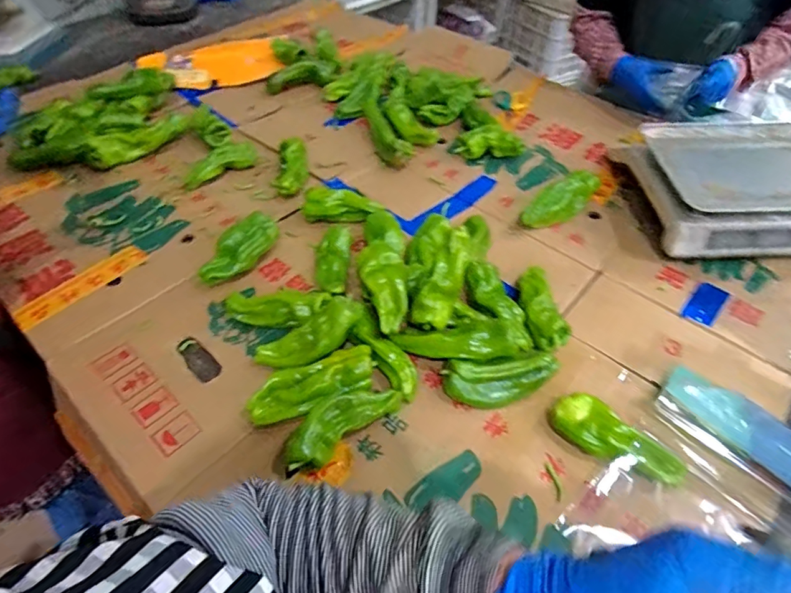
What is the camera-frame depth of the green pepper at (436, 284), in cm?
63.6
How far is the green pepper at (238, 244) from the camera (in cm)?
75.1
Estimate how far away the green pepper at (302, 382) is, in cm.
60.2
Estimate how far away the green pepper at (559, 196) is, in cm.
84.3
